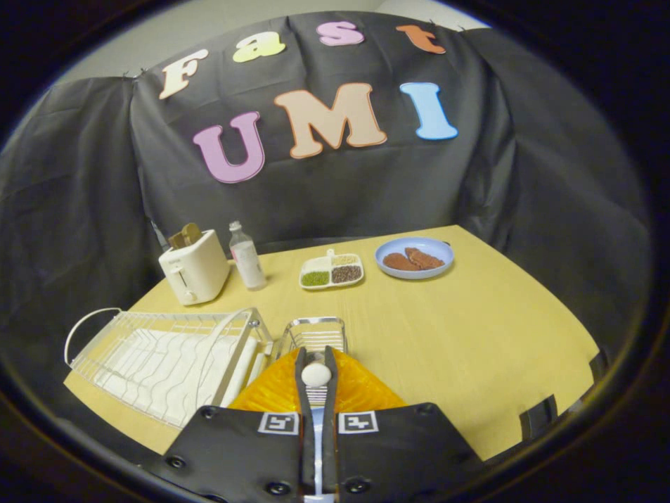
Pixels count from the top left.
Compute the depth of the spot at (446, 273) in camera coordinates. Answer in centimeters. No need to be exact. 48cm
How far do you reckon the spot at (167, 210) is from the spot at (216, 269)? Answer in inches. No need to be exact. 22in
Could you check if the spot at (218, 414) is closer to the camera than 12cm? yes
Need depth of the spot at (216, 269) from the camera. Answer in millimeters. 564mm
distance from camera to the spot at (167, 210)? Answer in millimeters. 814mm
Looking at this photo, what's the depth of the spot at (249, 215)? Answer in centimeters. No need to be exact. 85cm
